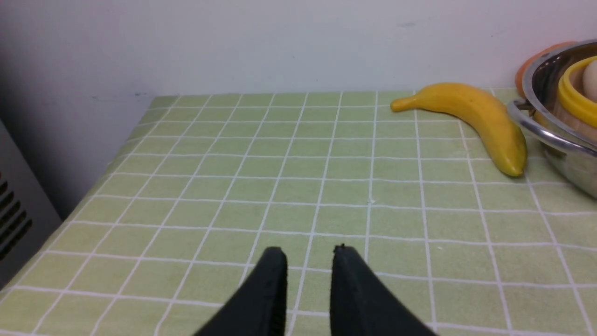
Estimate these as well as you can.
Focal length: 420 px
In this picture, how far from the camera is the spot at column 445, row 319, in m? About 0.272 m from the camera.
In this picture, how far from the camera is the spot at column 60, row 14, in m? About 0.545 m from the camera.
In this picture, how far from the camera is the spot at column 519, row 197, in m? About 0.357 m from the camera.
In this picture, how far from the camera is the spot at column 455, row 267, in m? About 0.305 m from the camera.
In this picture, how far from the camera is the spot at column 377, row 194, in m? About 0.380 m from the camera.
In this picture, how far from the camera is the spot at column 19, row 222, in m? About 0.556 m from the camera.
